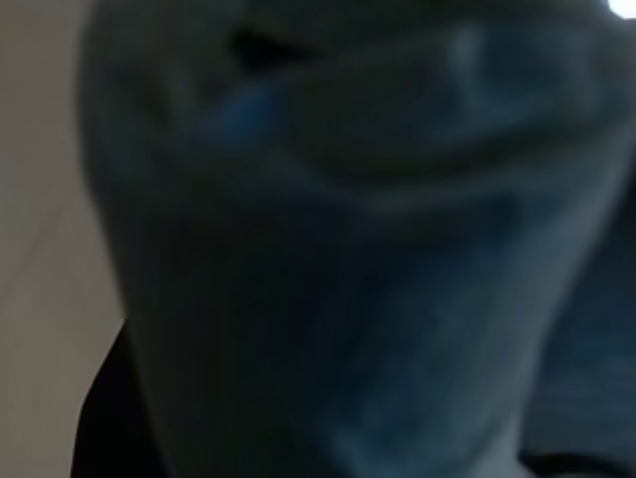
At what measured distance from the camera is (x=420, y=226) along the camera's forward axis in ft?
0.293

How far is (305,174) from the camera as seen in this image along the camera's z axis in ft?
0.298

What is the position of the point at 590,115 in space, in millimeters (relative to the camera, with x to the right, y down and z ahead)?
(30, -14, 95)

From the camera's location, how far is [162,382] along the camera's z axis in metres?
0.104

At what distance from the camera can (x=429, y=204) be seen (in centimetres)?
9.0

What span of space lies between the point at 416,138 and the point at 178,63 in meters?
0.030

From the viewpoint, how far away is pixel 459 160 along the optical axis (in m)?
0.094

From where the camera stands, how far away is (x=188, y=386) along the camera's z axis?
10.1 cm

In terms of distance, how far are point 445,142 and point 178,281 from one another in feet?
0.113

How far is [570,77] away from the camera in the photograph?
9.5cm

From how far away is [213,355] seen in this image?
97 mm

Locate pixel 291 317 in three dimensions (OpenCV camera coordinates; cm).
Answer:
(-0.3, 0.8, 9.2)

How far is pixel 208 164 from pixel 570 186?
0.040 meters

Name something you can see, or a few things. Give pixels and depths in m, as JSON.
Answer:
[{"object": "soft white sock-like cloth", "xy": [370, 261], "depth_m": 0.089}]
